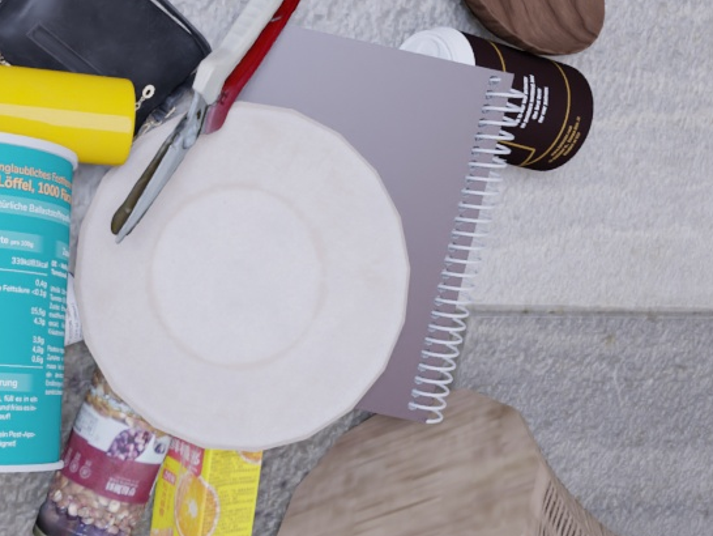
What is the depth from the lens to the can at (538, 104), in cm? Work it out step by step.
Edges: (437, 27), (565, 164)
True size parallel to the image plane ≈ 11.9 cm
Apparent size = sqrt((565 - 437)^2 + (164 - 27)^2) = 187 px
Focal length ≈ 1200 px
Depth = focal length * true size / apparent size = 1200 * 11.9 / 187 = 76.4 cm
